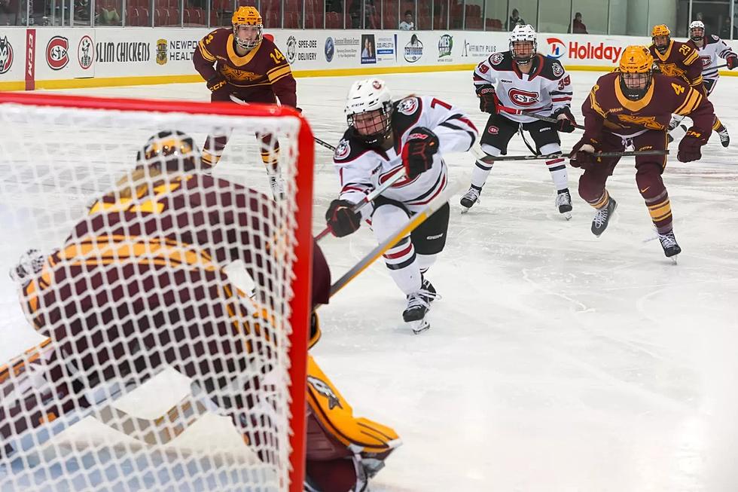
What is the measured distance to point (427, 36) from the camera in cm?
3287

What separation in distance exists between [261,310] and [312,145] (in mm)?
564

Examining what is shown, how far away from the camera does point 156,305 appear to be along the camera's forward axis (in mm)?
3875

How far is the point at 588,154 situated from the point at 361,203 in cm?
318

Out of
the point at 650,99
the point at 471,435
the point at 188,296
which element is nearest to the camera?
the point at 188,296

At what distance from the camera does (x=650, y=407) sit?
18.2 feet

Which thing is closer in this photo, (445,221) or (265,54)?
(445,221)

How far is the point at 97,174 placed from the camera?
9206mm

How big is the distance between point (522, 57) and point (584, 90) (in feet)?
53.2

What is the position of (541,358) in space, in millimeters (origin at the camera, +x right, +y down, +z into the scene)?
(548, 356, 6418)

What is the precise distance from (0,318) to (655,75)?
137 inches

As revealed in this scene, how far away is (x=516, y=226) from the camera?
1061 cm

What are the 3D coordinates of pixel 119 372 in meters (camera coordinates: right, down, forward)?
(-0.50, 0.25, 4.01)

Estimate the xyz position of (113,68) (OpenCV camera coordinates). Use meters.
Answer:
(-2.76, -1.92, 21.85)

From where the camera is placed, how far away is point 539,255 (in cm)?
938

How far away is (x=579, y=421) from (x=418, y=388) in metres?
0.64

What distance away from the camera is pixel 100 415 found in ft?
13.9

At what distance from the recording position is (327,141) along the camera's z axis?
1588 cm

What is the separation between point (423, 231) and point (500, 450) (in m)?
2.37

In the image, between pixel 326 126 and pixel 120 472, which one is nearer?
pixel 120 472

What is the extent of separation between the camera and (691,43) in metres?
19.8

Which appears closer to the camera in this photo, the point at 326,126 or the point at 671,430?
the point at 671,430

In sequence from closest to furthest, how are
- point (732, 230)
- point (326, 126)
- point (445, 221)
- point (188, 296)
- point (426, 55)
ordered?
point (188, 296) < point (445, 221) < point (732, 230) < point (326, 126) < point (426, 55)
